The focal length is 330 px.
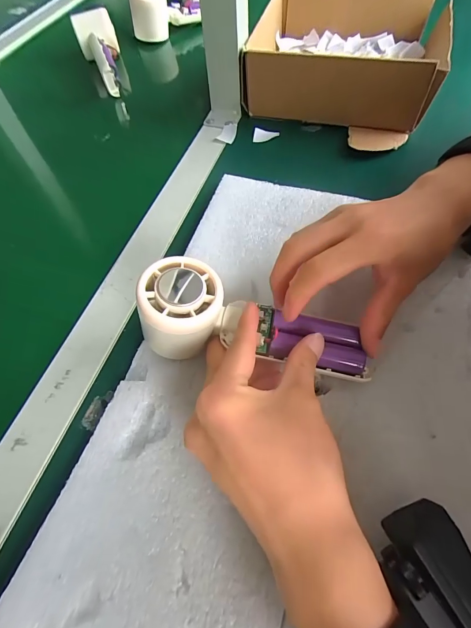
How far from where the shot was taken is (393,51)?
1.454ft

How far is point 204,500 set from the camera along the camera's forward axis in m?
0.207

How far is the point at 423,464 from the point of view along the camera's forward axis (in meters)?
0.212

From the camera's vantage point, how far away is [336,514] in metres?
0.146

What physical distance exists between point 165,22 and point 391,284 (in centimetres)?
59.3

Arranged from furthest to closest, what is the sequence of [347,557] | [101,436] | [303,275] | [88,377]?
[88,377] → [101,436] → [303,275] → [347,557]

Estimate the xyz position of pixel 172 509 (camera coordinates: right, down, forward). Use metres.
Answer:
(-0.038, 0.119, 0.205)

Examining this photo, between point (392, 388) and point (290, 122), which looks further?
point (290, 122)

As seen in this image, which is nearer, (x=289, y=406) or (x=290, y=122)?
(x=289, y=406)

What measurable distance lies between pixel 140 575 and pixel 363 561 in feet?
0.409

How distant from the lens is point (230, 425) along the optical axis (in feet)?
0.533

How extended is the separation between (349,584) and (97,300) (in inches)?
10.32

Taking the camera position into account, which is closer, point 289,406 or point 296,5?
point 289,406

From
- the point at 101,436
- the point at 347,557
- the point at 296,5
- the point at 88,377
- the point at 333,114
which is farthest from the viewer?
the point at 296,5

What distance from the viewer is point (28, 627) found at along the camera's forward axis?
177mm

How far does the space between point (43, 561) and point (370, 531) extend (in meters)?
0.186

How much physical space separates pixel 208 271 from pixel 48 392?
15.5cm

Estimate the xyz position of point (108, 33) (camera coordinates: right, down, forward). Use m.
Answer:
(-0.189, -0.419, 0.487)

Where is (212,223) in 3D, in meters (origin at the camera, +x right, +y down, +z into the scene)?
(-0.022, -0.087, 0.317)

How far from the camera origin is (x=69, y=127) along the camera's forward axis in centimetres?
60.6

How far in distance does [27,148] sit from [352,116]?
587 millimetres

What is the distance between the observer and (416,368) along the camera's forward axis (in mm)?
240

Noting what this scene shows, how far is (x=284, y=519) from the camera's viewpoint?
14.7 centimetres
